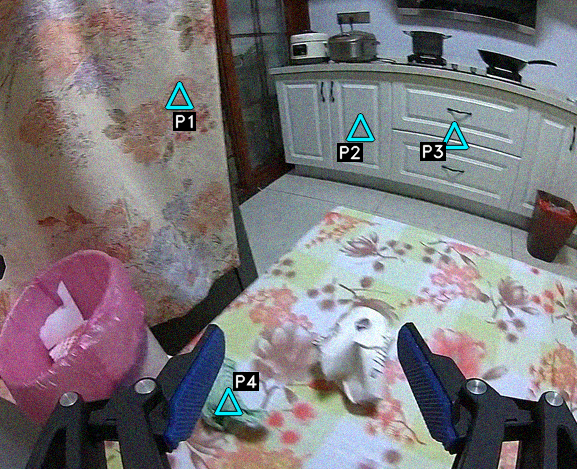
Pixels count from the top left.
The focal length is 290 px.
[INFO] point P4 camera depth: 200 millimeters
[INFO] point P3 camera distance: 1235 millimeters
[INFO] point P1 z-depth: 459 millimeters
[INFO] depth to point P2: 1543 millimeters
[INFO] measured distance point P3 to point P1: 1323 millimeters
